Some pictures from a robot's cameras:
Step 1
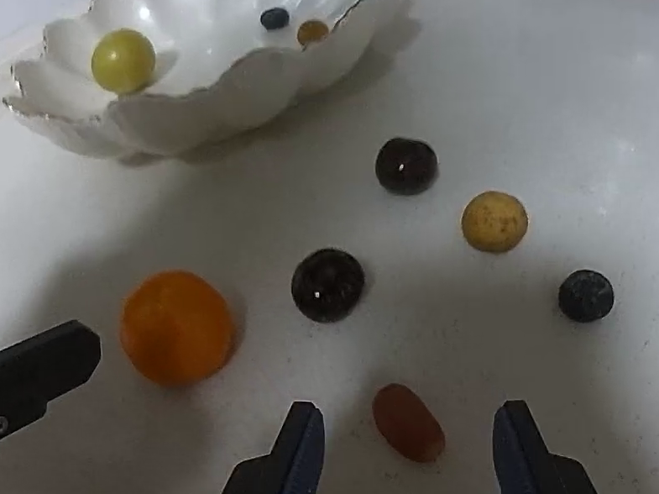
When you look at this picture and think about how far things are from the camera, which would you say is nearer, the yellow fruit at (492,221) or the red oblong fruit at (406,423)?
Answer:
The red oblong fruit.
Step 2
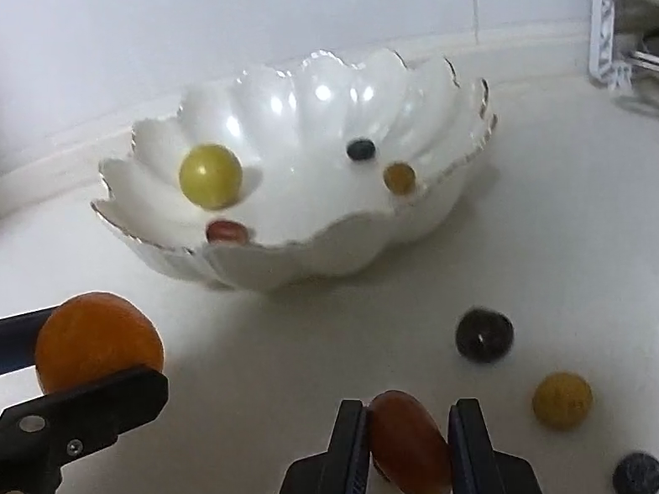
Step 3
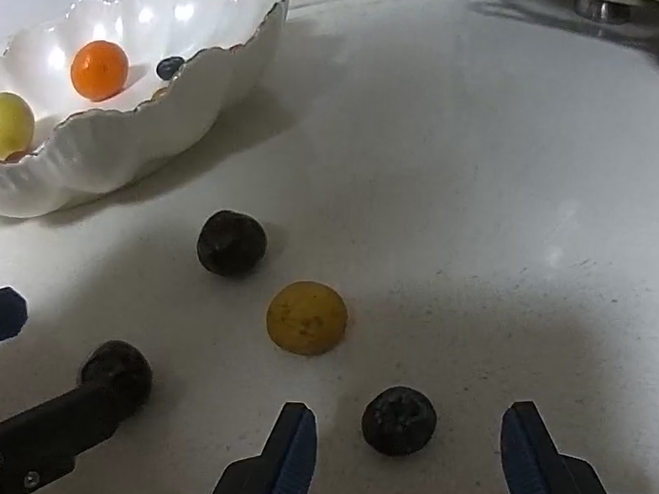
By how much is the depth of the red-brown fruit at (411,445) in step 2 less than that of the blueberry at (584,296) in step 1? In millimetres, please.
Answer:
72 mm.
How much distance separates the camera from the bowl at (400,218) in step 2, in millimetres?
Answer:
266 mm.
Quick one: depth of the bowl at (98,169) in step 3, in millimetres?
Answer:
208 mm.
